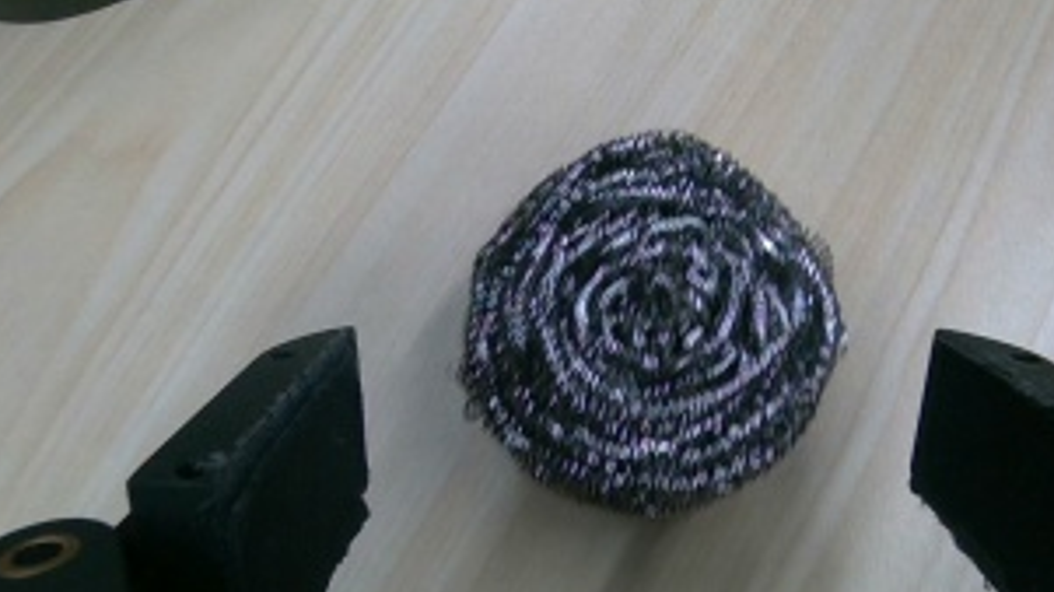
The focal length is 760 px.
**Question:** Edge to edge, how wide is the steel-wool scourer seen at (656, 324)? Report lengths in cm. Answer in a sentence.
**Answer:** The steel-wool scourer seen at (656, 324) is approximately 5.6 cm in width.

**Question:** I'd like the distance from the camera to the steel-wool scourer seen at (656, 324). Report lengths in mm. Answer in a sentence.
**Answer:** The distance from the camera to the steel-wool scourer seen at (656, 324) is 108 mm.

